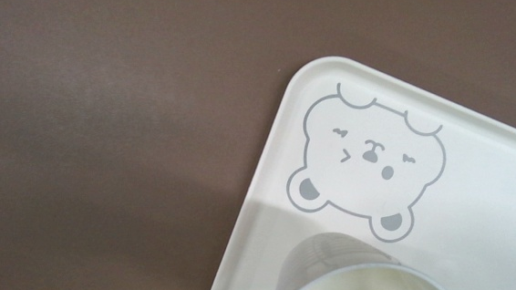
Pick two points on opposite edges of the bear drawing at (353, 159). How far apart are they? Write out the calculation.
True size ≈ 9.1 cm
Opposite edges: (306, 140), (425, 190)
Size in pixels = sqrt((425 - 306)^2 + (190 - 140)^2) = 129 px
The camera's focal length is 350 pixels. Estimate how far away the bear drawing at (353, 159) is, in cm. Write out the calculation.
Distance from the camera = focal length * true size / size in pixels = 350 * 9.1 / 129 = 24.7 cm
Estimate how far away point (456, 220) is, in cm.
25.1
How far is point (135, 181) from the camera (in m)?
0.245
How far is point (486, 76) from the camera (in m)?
0.245
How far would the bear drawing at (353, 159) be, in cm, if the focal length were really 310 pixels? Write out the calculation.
Distance from the camera = focal length * true size / size in pixels = 310 * 9.1 / 129 = 21.9 cm
